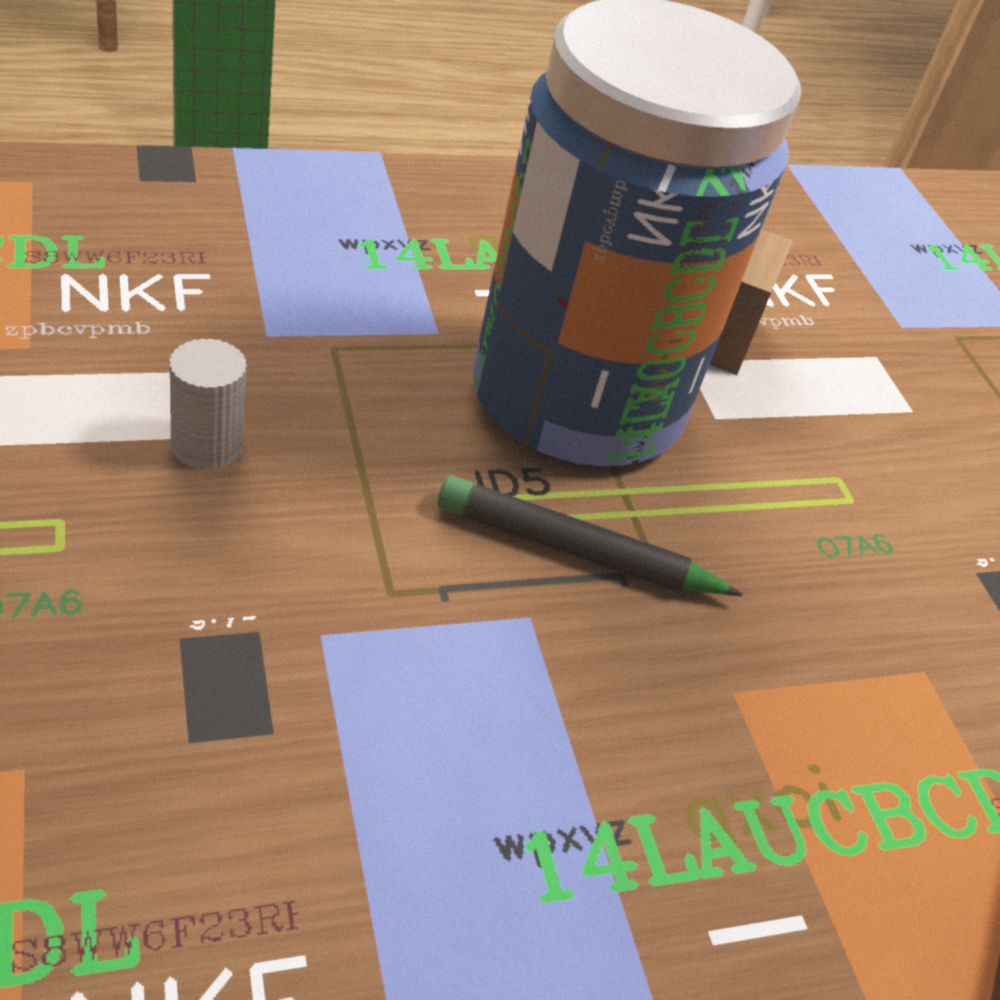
Who's farther from the camera here, the surface at x=729, y=332 or the jar at x=629, y=226? -> the surface at x=729, y=332
Who's farther from the camera here, the surface at x=796, y=122 or the surface at x=219, y=396? -> the surface at x=796, y=122
Who's farther from the camera here, the cap at x=207, y=403 or the surface at x=730, y=451? -> the surface at x=730, y=451
Please tell me the depth of the pen at x=578, y=537 as seen from the camera. Give it in m. -> about 0.359 m
distance from the cap at x=207, y=403 to the jar at x=629, y=226? Give it in m. -> about 0.126 m
Range to the surface at x=693, y=550? Give it in m. -> about 0.376 m
In three-dimensional space, how far apart are the surface at x=796, y=122 and the pen at x=578, y=537? Give it in m. -> about 1.879 m
Depth of the surface at x=554, y=447 from the viewer? Give it in m. -> about 0.383 m
